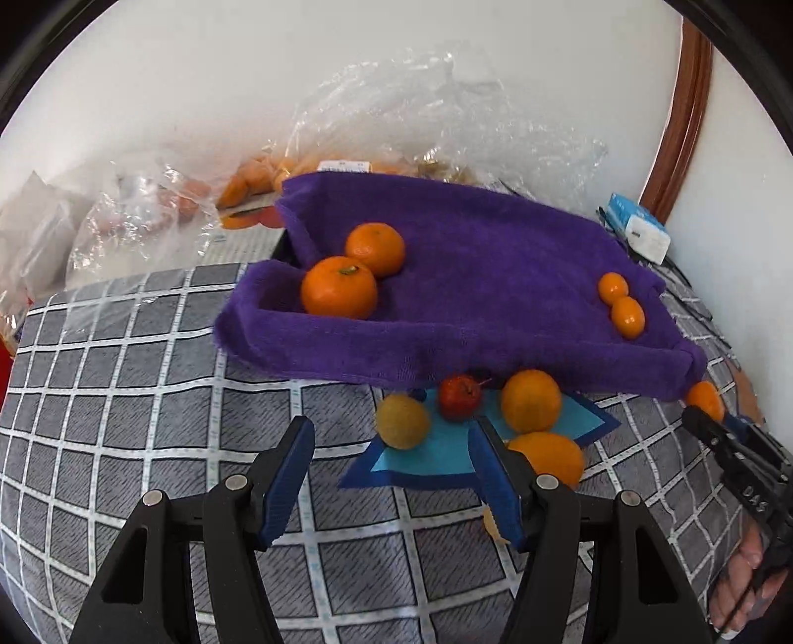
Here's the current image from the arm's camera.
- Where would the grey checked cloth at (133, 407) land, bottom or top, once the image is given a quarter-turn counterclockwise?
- bottom
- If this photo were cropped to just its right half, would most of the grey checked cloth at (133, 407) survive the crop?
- no
